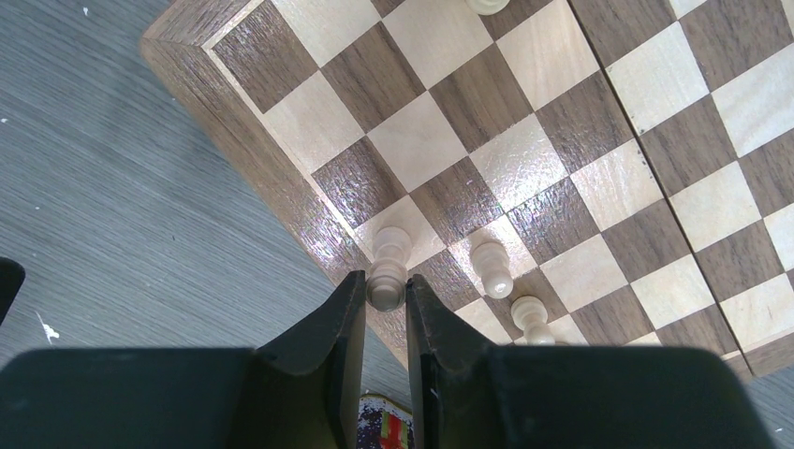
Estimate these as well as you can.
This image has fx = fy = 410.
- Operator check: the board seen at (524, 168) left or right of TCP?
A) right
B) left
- A)
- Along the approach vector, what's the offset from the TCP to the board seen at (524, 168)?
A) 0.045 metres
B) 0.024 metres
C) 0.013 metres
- A)
